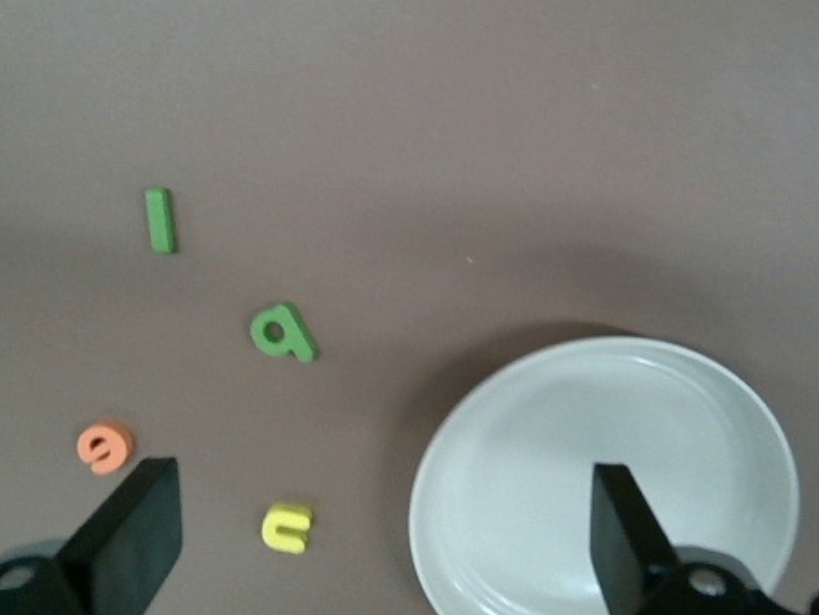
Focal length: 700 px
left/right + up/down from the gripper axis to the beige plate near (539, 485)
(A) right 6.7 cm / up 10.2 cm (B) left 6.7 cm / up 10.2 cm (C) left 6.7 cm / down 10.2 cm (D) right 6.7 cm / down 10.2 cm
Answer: (D) right 6.7 cm / down 10.2 cm
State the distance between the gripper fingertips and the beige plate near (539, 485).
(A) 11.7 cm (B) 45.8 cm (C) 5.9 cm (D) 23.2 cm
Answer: (D) 23.2 cm
